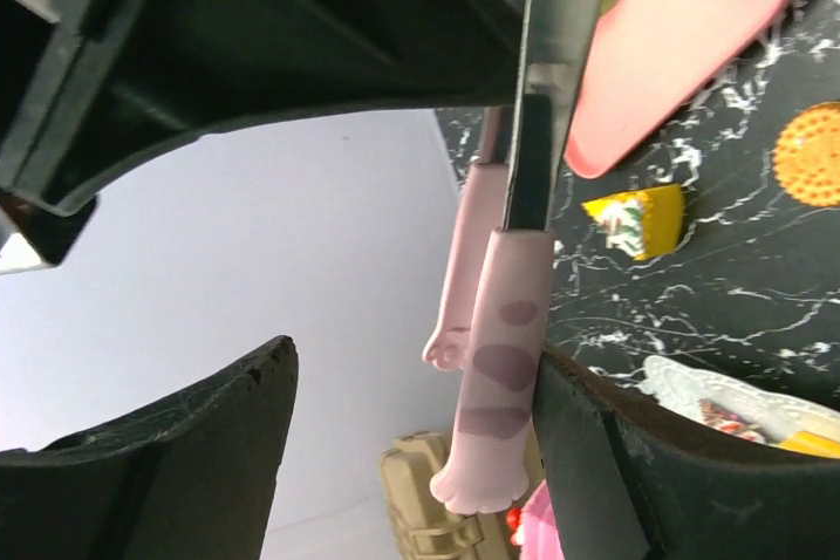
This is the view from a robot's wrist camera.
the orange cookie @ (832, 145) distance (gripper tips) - 23.0 cm
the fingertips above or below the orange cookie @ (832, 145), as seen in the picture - below
